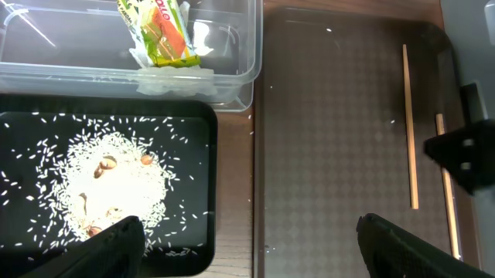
For the yellow-green wrapper at [158, 31], give the up-or-down offset from the gripper's boresight in the wrist image.
Answer:
Up 0.059 m
Where does the yellow-green wrapper at [158, 31] sit laterally compared with the fingertips?
Answer:
Left 0.094 m
How far ahead of the fingertips, in the direction they point, is the yellow-green wrapper at [158, 31]?
Answer:
0.212 m
For the next grasp on the black tray at [193, 123], shift left or shift right?
Answer:
Left
